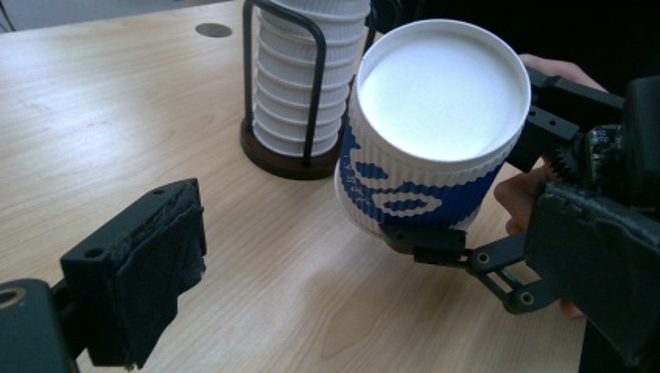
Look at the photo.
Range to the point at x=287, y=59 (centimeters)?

23 cm

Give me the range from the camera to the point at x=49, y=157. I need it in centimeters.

26 cm

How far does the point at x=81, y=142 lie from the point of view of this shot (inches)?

11 in

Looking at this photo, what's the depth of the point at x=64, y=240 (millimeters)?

211 mm

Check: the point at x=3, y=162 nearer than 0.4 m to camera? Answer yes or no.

yes

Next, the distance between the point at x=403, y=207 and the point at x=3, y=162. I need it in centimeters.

29 cm

